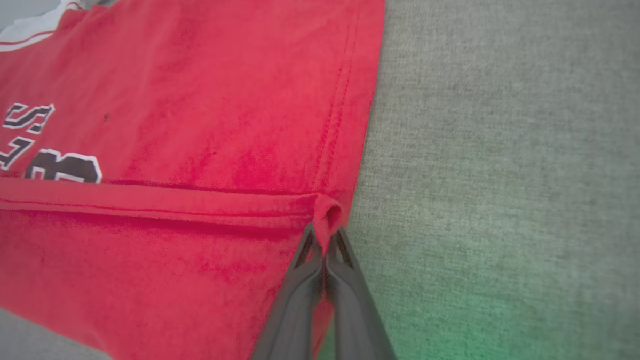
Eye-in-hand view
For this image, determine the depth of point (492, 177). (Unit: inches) Maybe 3.8 in.
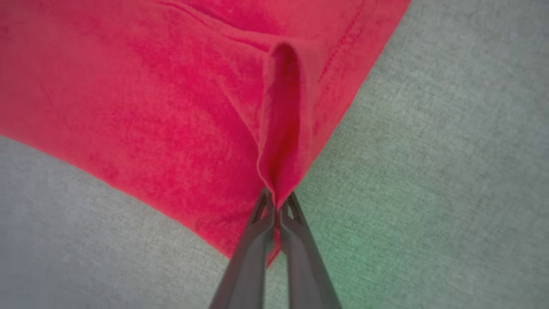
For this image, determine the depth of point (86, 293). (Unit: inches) Maybe 5.2 in.
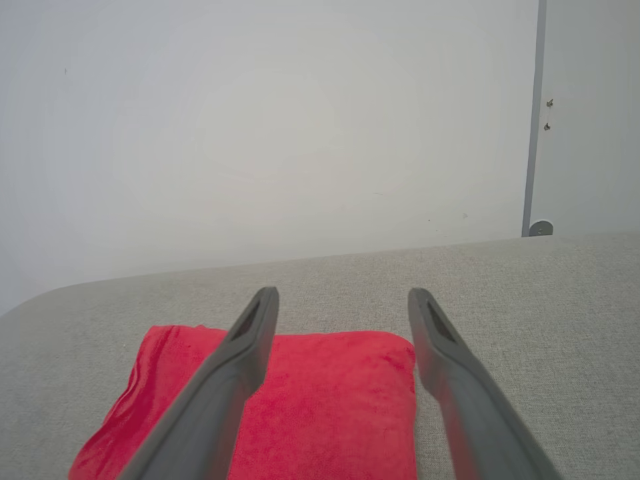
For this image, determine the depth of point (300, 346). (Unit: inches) Maybe 10.0 in.
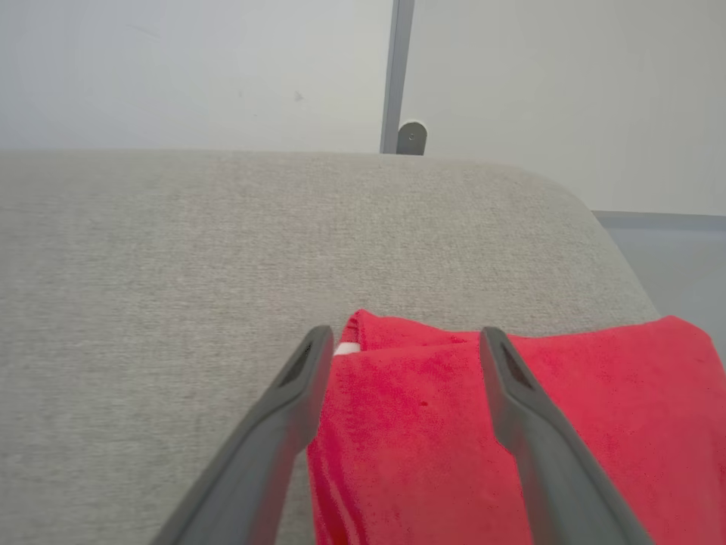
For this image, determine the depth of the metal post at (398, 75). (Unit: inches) Maybe 17.0 in.
